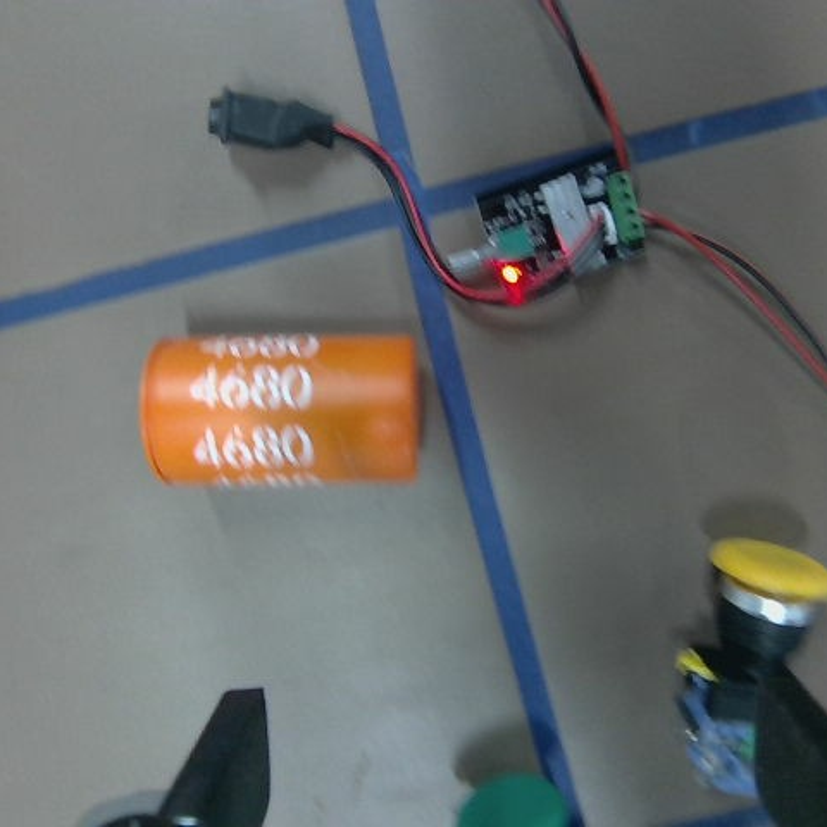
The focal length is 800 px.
Report fingertip-to-yellow-capped button at pixel 769,569 range. Give it in centimeters. Number only.
Answer:
13.3
